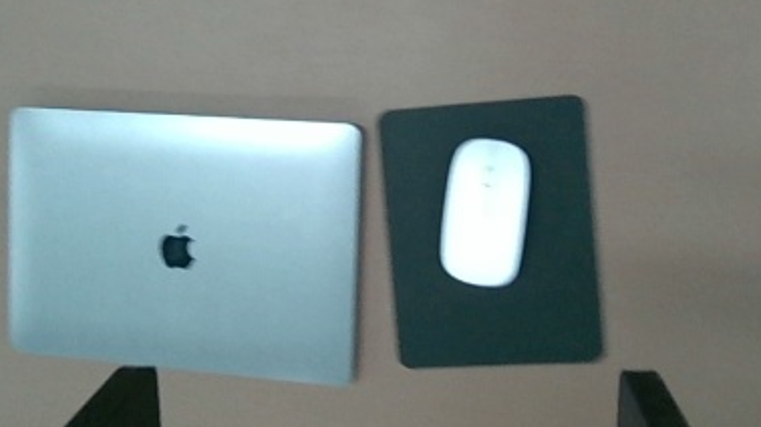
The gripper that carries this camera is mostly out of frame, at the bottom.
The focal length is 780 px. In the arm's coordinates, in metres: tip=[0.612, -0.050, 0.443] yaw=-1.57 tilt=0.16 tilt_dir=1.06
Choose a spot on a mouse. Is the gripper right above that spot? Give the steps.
Mouse: pixel (486, 210)
Where the gripper would land: (506, 192)
Offset right in the picture: about -0.016 m
Offset up in the picture: about -0.014 m
Picture right, in the arm's axes = (cos(yaw), sin(yaw)) = (cos(-1.57), sin(-1.57)) = (0.001, -1.000)
Picture up, in the arm's axes = (-sin(yaw), cos(yaw)) = (1.000, 0.001)
Move = offset right * picture right + offset up * picture up = -0.016 * (0.001, -1.000) + (-0.014) * (1.000, 0.001) = (-0.014, 0.016) m
New position = tip + move = (0.612, -0.050) + (-0.014, 0.016) = (0.598, -0.034) m
Length of the move = sqrt((-0.014)^2 + 0.016^2) = 0.021 m
Lined up (within 0.02 m)? 0.021 >= 0.02, so no
